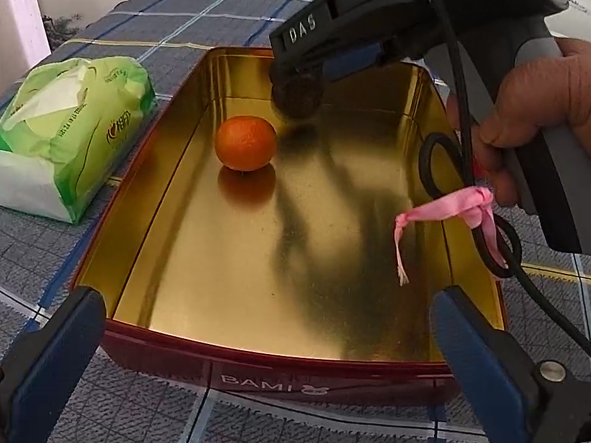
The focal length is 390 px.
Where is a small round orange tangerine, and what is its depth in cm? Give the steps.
Position in the image: (246, 143)
Opposite edges: (214, 144), (276, 144)
Size in pixels = 276 - 214 = 62 px
Physical size: about 3.9 cm
Depth = focal length * physical size / size in pixels = 390 * 3.9 / 62 = 24.5 cm
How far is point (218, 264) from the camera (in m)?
0.204
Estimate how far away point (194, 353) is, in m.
0.124
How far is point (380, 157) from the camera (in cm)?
27.0
